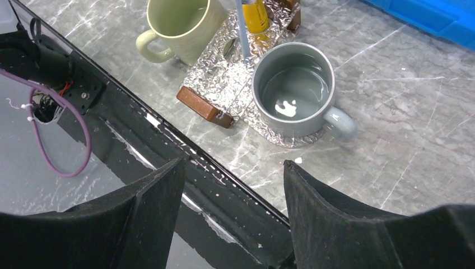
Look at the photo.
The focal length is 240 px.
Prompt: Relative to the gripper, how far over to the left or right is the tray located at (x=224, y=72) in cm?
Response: 1.7 centimeters to the left

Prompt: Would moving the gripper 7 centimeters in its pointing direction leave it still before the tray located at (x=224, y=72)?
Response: Yep

